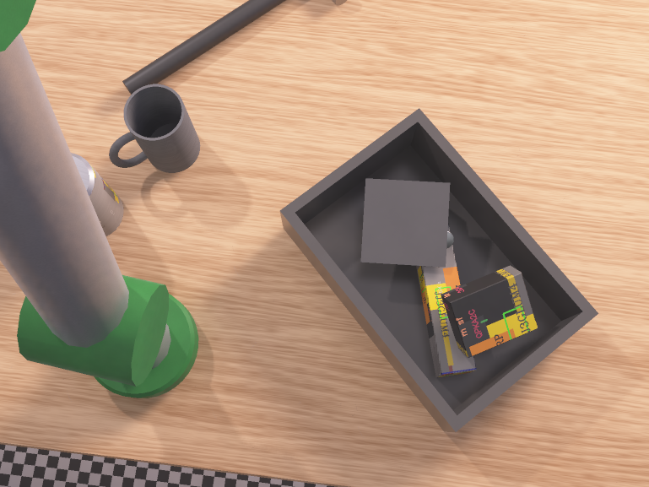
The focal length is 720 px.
Straight-line distance, the mug at pixel (157, 121) to the tile at pixel (405, 222): 33 centimeters.
Looking through the camera, the surface at (431, 370) is about 83 centimeters away.
Measured point to point, the box at pixel (489, 311) and the surface at (80, 171) are 45 centimeters apart.
The distance from the camera to the surface at (80, 171) is 76 centimeters.
The scene depth at the mug at pixel (157, 121) is 88 centimeters.
The camera's distance to the box at pixel (489, 311) comes out to 76 centimeters.
As the crow flies, the surface at (219, 389) to the surface at (32, 392) is 21 centimeters.
The distance from the camera to the tile at pixel (405, 222) is 81 centimeters.
